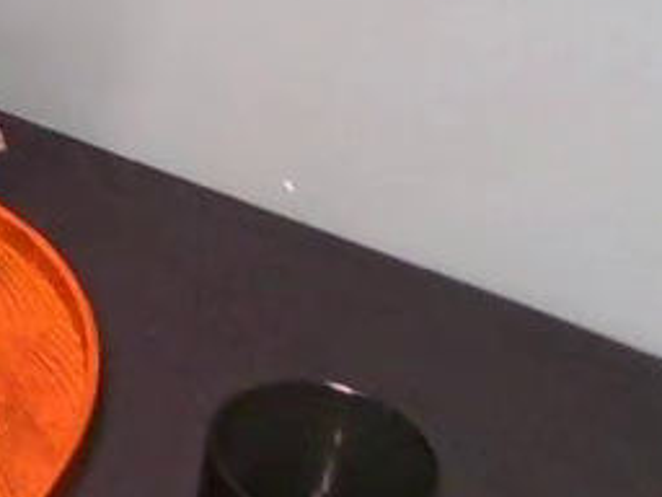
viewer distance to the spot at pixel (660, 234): 47.6 centimeters
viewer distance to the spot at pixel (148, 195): 52.8 centimeters
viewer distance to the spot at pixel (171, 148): 56.5 centimeters
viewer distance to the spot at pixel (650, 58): 45.2 centimeters
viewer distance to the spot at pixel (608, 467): 40.0 centimeters
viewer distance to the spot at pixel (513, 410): 42.0 centimeters
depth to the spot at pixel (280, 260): 49.3 centimeters
